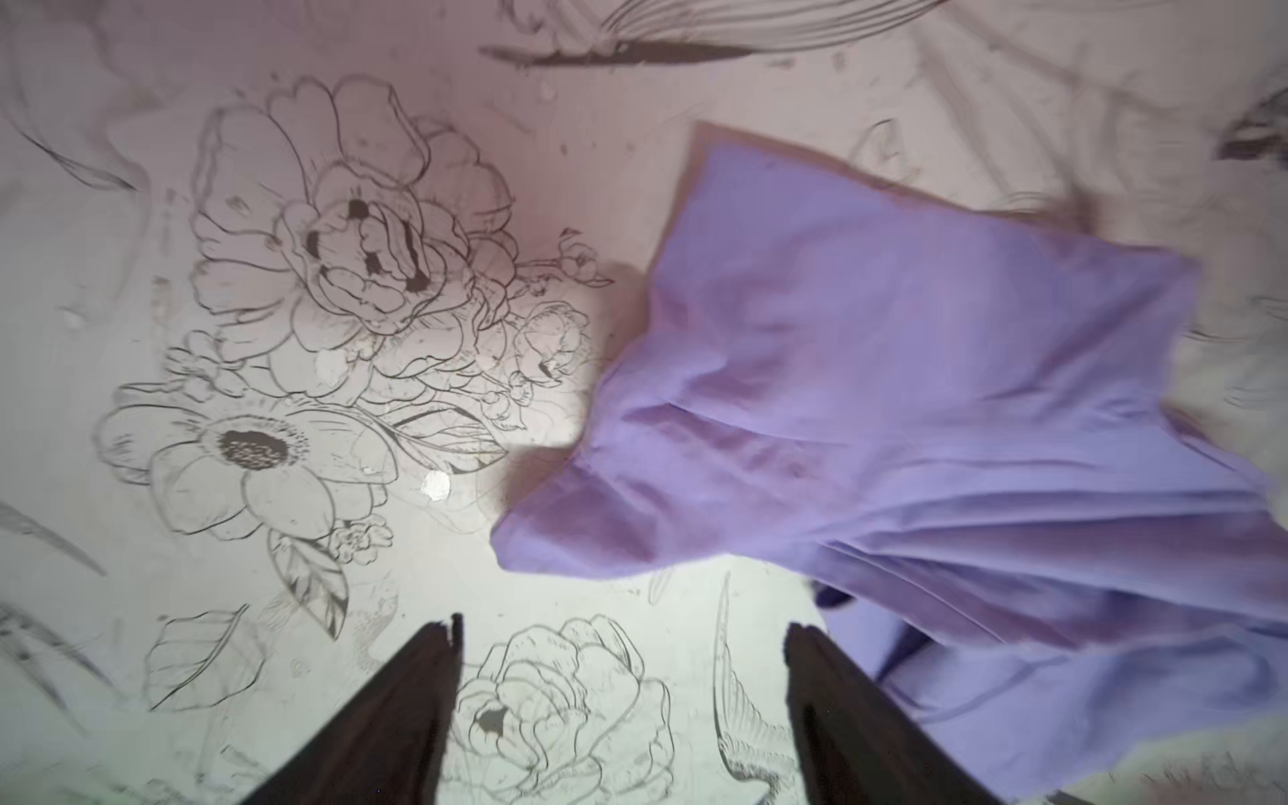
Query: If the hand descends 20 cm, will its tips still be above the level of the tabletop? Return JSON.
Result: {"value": false}
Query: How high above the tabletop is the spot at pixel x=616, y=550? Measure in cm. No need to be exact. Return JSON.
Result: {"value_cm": 3}
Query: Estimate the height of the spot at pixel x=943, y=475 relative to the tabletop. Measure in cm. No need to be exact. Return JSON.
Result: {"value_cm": 3}
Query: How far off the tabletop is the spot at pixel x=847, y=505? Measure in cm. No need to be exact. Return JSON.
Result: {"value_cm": 3}
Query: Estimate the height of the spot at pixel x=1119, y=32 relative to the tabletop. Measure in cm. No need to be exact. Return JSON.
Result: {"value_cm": 0}
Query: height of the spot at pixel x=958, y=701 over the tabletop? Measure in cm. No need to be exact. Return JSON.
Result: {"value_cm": 3}
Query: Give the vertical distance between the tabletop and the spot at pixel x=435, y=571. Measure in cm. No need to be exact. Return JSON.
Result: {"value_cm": 0}
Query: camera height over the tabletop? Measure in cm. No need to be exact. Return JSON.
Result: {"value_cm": 18}
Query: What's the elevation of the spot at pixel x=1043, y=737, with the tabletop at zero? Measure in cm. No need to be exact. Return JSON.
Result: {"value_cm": 4}
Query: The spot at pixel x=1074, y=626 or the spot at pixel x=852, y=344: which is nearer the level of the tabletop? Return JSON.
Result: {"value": "spot at pixel x=852, y=344"}
